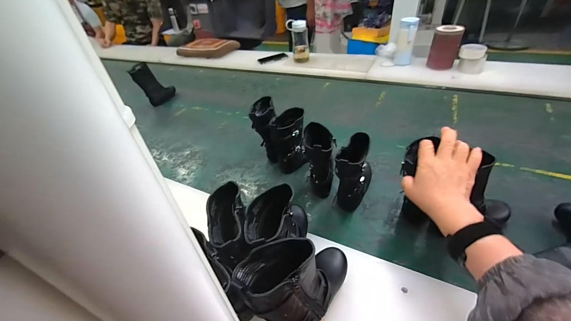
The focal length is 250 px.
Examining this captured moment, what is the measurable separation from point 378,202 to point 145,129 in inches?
36.50

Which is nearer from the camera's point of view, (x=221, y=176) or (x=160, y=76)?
(x=221, y=176)

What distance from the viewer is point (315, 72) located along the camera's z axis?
1.27 metres

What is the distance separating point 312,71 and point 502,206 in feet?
3.24

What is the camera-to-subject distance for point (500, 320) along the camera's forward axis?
0.25 meters

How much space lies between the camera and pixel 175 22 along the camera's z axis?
226.6 cm

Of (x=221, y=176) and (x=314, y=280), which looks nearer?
(x=314, y=280)

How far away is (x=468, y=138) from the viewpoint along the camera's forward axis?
740mm

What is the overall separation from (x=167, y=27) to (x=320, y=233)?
8.451 feet

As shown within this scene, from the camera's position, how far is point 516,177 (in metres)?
0.62

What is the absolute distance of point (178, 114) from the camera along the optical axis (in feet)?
3.60

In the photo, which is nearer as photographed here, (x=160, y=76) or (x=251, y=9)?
(x=160, y=76)

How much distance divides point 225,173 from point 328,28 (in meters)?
1.30

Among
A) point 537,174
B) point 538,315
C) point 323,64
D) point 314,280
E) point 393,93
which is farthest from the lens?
point 323,64

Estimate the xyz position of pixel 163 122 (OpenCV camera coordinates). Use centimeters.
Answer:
(-52.0, -16.0, 105.7)

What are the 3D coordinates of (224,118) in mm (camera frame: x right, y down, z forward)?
(-250, -173, 1022)

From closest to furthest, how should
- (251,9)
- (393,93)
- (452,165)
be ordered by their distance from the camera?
(452,165), (393,93), (251,9)

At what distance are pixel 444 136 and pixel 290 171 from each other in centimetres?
39.0

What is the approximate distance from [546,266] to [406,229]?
30.1 centimetres

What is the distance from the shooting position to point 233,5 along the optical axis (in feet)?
6.55

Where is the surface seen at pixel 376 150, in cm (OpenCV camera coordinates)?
(28.3, -3.2, 76.9)

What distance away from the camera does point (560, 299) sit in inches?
9.32

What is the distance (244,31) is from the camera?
7.103 ft
